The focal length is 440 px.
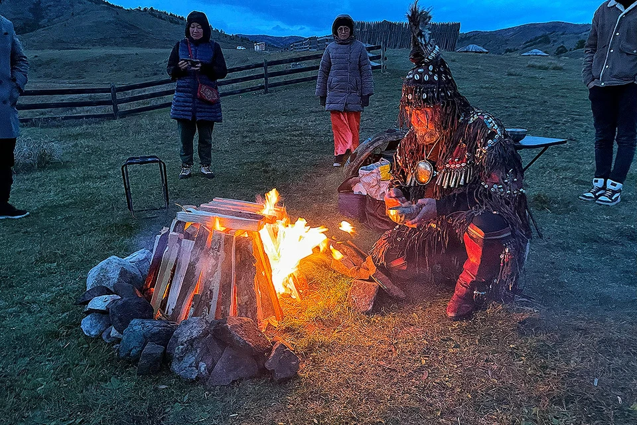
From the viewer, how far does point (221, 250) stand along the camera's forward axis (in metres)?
3.09

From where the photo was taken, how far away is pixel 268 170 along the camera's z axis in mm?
7250

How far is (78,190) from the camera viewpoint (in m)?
6.54

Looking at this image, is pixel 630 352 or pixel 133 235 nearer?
pixel 630 352

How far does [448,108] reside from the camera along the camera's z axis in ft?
9.73

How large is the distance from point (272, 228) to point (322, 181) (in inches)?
126

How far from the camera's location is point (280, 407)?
2.41 m

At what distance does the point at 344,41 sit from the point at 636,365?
583 centimetres

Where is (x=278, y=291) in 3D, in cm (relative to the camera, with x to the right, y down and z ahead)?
(-32, 63, 347)

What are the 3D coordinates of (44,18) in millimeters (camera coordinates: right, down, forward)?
(-44357, -31270, 70438)

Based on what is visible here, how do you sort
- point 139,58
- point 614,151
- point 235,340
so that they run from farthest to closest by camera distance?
point 139,58
point 614,151
point 235,340

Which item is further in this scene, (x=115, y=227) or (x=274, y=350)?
(x=115, y=227)

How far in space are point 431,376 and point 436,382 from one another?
0.20 ft

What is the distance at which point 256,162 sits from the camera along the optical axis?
7816 millimetres

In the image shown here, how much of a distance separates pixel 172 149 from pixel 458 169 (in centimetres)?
732

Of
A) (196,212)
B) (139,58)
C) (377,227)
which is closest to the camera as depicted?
(196,212)

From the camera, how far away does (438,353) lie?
2.80 meters

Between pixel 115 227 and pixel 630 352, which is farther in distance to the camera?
pixel 115 227

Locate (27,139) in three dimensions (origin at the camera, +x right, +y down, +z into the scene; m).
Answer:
(-5.52, -1.38, 8.27)

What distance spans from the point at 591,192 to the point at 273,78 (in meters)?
15.7

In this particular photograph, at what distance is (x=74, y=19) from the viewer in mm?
64938

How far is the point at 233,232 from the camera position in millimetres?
3145

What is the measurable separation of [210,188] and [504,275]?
465cm
